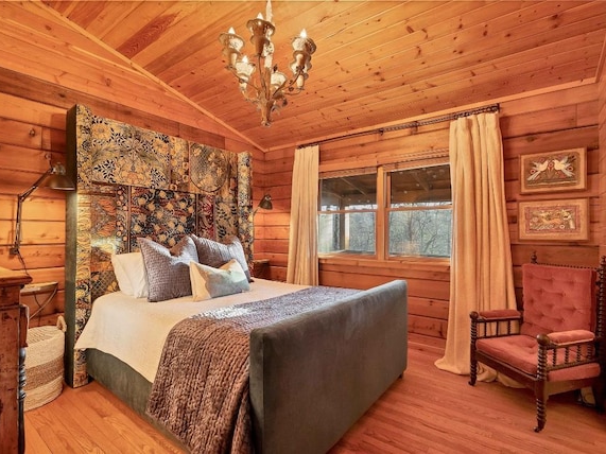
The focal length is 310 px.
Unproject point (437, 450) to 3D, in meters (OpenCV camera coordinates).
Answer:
(0.75, 1.25, 1.70)

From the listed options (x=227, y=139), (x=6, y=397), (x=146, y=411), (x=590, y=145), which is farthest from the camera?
(x=227, y=139)

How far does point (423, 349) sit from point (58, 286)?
10.7 ft

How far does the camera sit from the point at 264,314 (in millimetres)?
1922

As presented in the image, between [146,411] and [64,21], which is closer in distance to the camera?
[146,411]

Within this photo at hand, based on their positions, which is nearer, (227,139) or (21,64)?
(21,64)

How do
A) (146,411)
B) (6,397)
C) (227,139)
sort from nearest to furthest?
(6,397), (146,411), (227,139)

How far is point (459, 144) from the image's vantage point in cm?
277

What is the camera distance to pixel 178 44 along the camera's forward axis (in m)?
2.62

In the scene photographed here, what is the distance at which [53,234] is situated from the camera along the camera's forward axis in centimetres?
261

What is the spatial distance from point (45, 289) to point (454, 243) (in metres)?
3.41

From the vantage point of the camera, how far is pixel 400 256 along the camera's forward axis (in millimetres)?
3424

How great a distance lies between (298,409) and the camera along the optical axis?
142cm

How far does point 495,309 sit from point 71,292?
135 inches

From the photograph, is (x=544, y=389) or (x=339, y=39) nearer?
(x=544, y=389)

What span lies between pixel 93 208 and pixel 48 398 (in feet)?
4.58

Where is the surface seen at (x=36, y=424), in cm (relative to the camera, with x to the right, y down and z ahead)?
(-162, 121, 198)

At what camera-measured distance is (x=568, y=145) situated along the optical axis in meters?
2.37

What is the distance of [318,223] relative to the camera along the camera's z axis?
3989 millimetres

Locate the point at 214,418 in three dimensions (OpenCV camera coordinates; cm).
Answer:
(-39, 85, 140)

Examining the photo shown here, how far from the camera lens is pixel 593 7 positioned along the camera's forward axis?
5.86 feet

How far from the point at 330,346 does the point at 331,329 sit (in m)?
0.09

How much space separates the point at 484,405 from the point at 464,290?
925 mm
